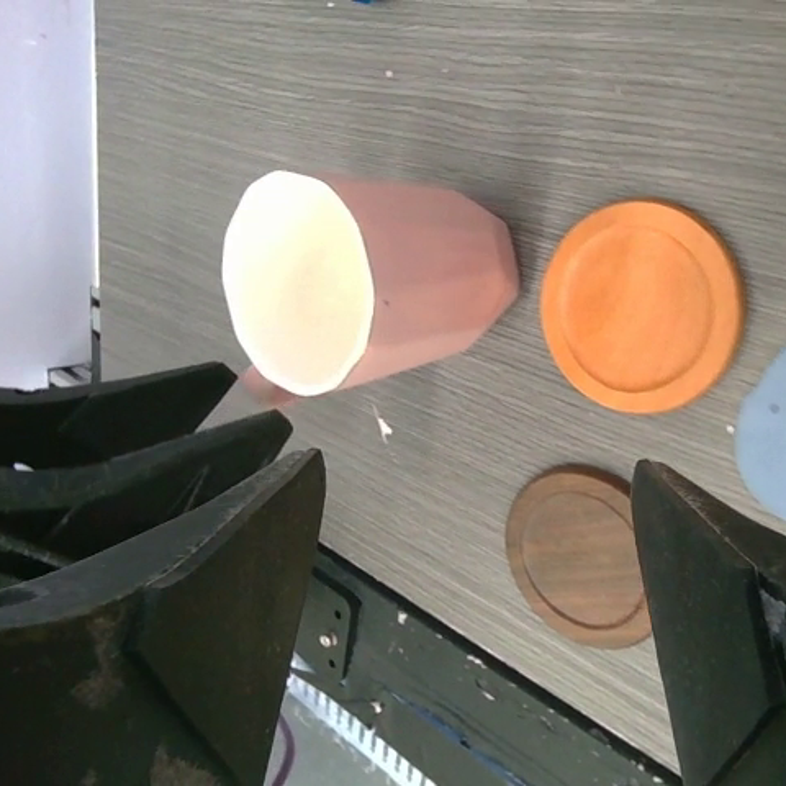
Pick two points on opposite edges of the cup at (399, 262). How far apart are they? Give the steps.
True size ≈ 12.3 cm
Edges: (226, 299), (509, 240)
Size in pixels = √((509 - 226)² + (299 - 240)²) = 289 px
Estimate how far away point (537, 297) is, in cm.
33.1
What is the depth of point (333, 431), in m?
0.435
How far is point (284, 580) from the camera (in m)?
0.123
